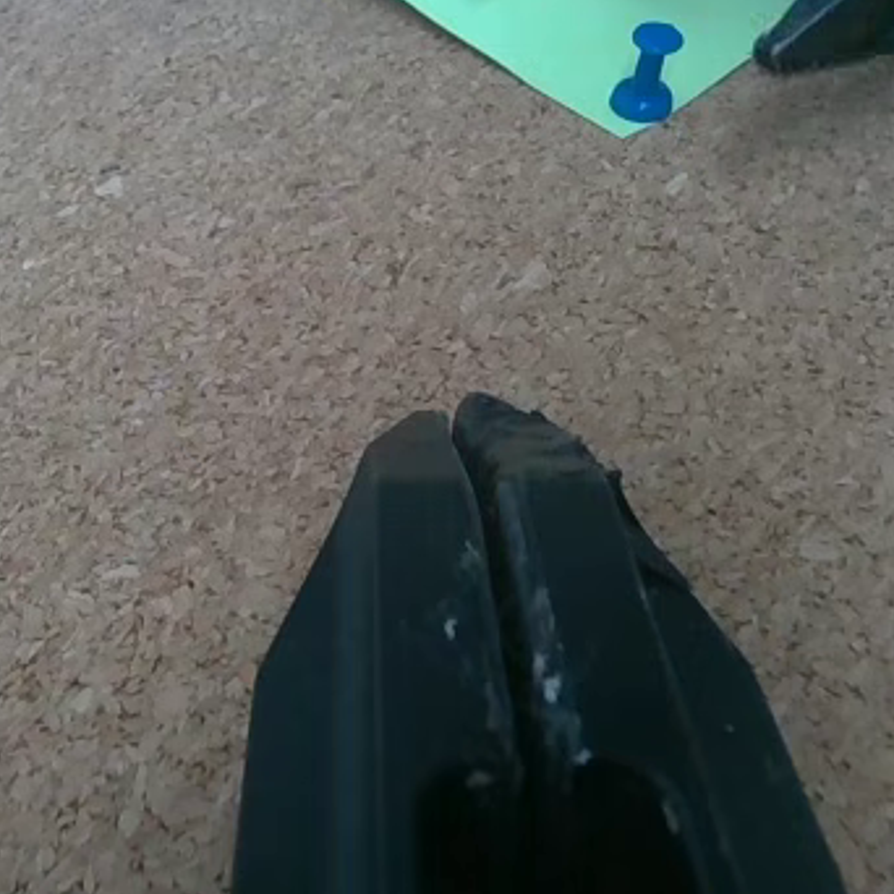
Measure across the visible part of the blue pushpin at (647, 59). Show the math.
True size ~ 1.4 cm
Edges: (638, 122), (654, 21)
Size in pixels = sqrt((654 - 638)**2 + (122 - 21)**2) = 102 px
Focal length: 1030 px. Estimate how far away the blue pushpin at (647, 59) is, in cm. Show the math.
Distance = focal length * true size / size in pixels = 1030 * 1.4 / 102 = 14.1 cm
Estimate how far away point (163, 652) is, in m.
0.097
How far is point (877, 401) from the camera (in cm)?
10.8
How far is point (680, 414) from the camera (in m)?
0.109
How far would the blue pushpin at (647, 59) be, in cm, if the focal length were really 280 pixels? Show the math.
Distance = focal length * true size / size in pixels = 280 * 1.4 / 102 = 3.8 cm
